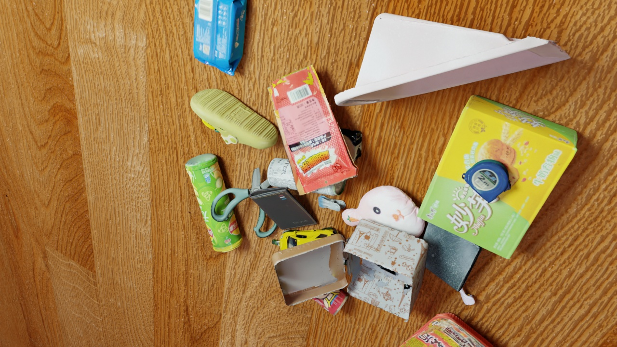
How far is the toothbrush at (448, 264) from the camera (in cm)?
79.8
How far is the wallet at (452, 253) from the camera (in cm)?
77.1
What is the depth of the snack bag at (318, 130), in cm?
77.6
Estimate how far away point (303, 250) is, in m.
0.948
